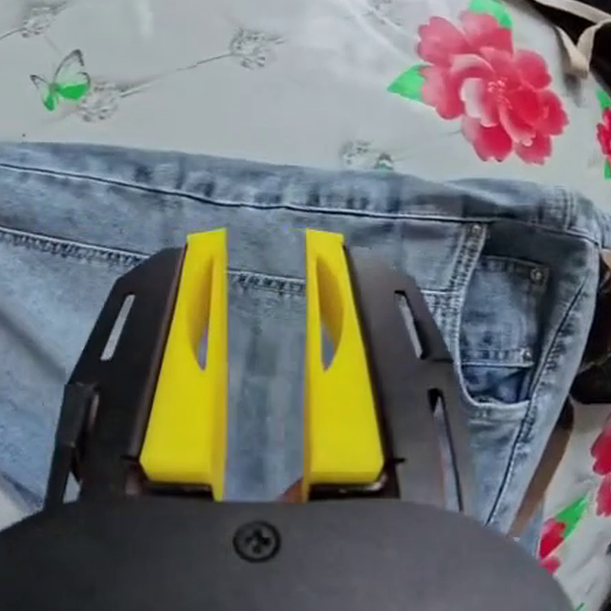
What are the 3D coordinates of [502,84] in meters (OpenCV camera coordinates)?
(0.195, -0.197, 0.304)

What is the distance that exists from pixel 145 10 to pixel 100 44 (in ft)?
0.171

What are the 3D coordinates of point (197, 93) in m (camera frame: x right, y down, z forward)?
(-0.082, -0.166, 0.264)

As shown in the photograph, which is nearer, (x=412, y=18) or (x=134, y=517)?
(x=134, y=517)

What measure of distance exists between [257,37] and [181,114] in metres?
0.096

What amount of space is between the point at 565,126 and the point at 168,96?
0.379 m

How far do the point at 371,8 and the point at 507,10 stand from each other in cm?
16.5

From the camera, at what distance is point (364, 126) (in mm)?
284

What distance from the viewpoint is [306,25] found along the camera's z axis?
0.274 meters

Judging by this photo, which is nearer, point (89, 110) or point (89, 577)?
point (89, 577)

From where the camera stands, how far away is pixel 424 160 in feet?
0.962

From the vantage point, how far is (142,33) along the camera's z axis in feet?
0.831

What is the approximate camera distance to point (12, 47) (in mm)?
234

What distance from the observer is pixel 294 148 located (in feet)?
0.909

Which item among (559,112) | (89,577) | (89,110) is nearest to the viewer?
(89,577)

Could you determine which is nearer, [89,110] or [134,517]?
[134,517]

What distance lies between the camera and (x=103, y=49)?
0.816ft

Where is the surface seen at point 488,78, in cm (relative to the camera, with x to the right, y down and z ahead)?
(18.0, -20.1, 30.1)

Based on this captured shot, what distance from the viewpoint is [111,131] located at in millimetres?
255

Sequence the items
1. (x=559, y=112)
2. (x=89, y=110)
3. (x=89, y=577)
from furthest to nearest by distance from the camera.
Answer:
(x=559, y=112)
(x=89, y=110)
(x=89, y=577)

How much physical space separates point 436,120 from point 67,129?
12.23 inches

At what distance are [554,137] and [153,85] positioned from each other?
37.4cm

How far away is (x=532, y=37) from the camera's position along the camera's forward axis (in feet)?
1.013
